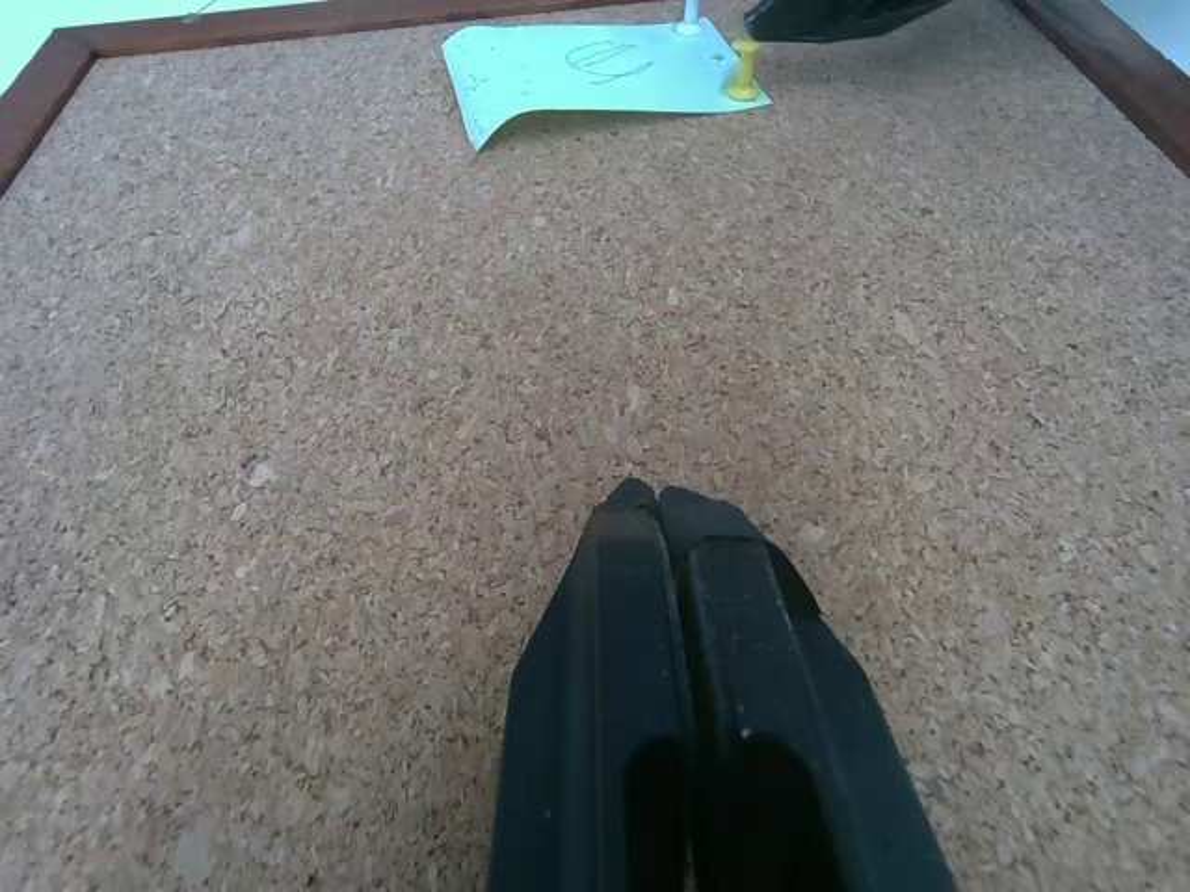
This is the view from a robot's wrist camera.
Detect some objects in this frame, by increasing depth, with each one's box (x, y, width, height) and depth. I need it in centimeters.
- wood-framed cork board: [0, 0, 1190, 890]; 12.2 cm
- yellow push pin: [727, 39, 33, 63]; 17.3 cm
- green paper note: [443, 19, 327, 132]; 17.5 cm

